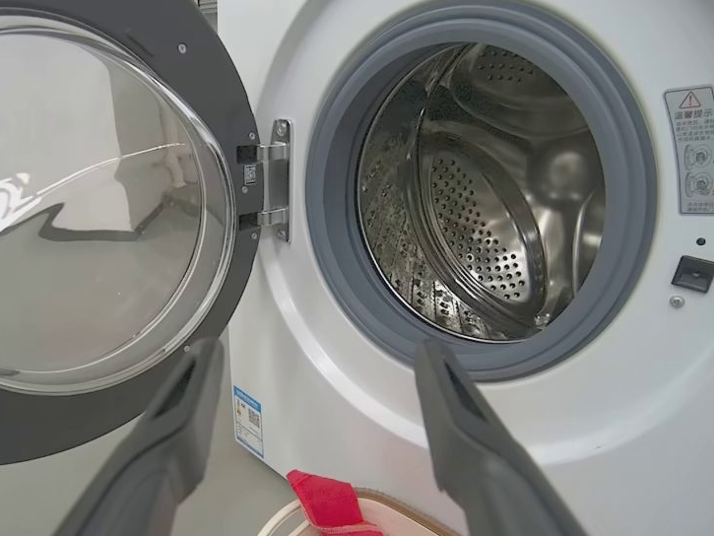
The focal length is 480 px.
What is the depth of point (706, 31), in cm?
27.9
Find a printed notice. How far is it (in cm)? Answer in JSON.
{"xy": [691, 103], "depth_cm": 29.8}
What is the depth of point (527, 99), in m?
0.667
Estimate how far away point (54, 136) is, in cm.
40.5
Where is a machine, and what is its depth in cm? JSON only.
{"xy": [534, 145], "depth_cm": 69.9}
